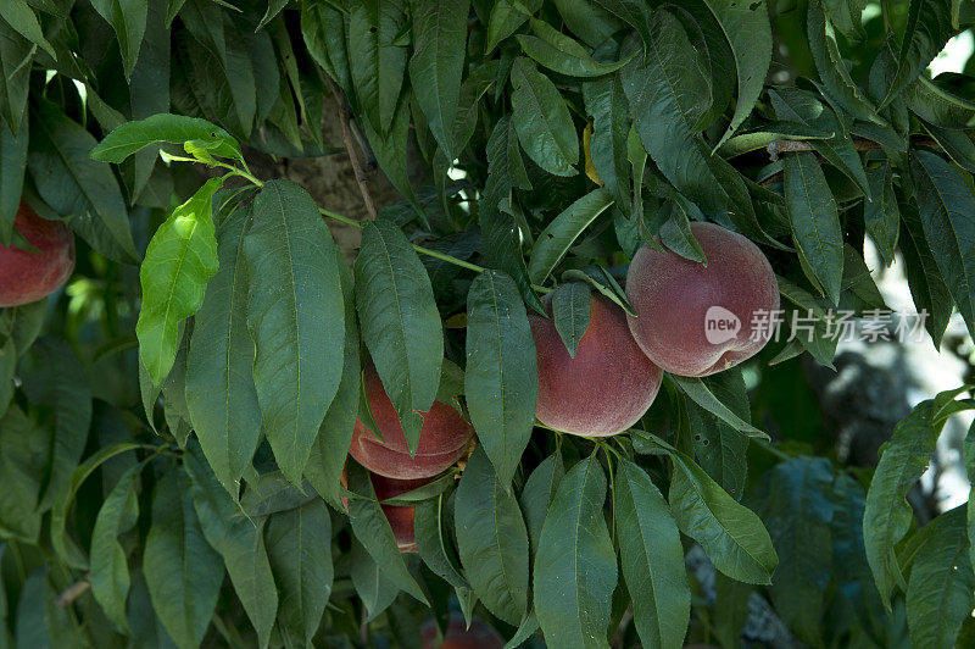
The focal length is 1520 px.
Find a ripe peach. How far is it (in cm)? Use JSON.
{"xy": [702, 303], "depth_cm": 71.0}
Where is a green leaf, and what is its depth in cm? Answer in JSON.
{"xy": [293, 320], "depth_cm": 64.1}
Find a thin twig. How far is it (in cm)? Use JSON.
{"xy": [351, 145], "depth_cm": 86.0}
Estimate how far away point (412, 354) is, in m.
0.66
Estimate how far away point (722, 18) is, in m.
0.70
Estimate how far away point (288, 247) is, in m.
0.65
